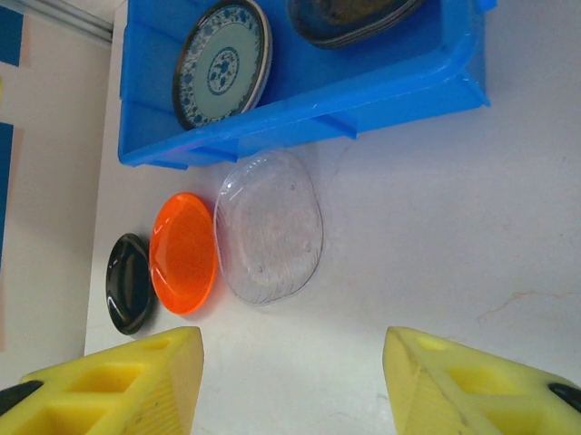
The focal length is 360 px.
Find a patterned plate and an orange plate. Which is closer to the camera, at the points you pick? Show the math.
Patterned plate: pixel (222, 68), depth ≈ 39.6 cm
Orange plate: pixel (182, 248), depth ≈ 45.7 cm
Compare the depths: 39.6 < 45.7
Answer: patterned plate
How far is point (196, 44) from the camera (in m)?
0.42
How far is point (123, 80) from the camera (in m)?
0.40
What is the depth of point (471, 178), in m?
0.24
